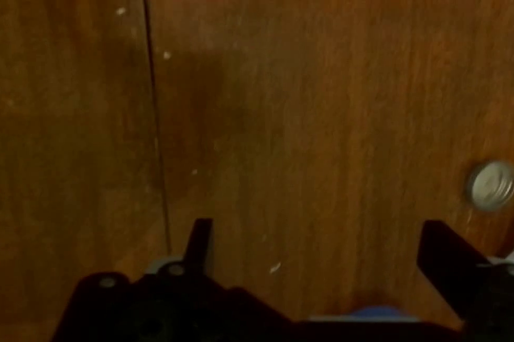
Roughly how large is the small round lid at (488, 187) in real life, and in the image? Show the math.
Real size ≈ 4.8 cm
Edge pixels: (474, 207), (508, 162)
Apparent size = sqrt((508 - 474)^2 + (207 - 162)^2) = 56 px
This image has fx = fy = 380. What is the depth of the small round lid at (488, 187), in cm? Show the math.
Distance = focal length * real size / apparent size = 380 * 4.8 / 56 = 32.6 cm
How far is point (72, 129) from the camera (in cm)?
27.2
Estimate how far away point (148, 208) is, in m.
0.299
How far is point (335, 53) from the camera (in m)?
0.287
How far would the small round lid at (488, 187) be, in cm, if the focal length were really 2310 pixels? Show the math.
Distance = focal length * real size / apparent size = 2310 * 4.8 / 56 = 198.0 cm
